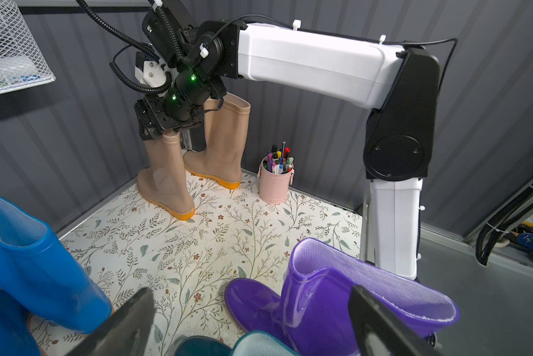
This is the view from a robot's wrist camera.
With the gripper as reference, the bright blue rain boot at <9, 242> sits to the left.
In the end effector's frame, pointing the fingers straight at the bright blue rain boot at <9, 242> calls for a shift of 10.6 in to the left and 2.9 in down.
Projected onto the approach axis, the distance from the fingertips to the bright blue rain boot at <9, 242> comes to 4.4 in.
